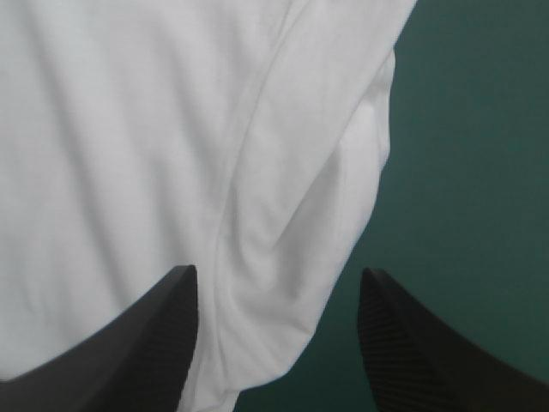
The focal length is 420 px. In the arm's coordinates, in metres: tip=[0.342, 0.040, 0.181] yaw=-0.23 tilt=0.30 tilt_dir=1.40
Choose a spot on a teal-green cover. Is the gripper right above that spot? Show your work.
Teal-green cover: at (472, 128)
Spot straight below the gripper: (279, 235)
Offset right in the image ≈ 0.099 m
Offset up in the image ≈ 0.057 m
Image right, in the arm's axes = (cos(yaw), sin(yaw)) = (cos(-0.23), sin(-0.23)) = (0.974, -0.228)
Image up, in the arm's axes = (-sin(yaw), cos(yaw)) = (0.228, 0.974)
Move = offset right × image right + offset up × image up = 0.099 × (0.974, -0.228) + 0.057 × (0.228, 0.974) = (0.109, 0.033) m
Target = tip + move = (0.342, 0.040) + (0.109, 0.033) = (0.451, 0.073) m
Distance to move = √(0.109² + 0.033²) = 0.114 m
Lined up (within 0.02 m)? 0.114 ≥ 0.02, so no
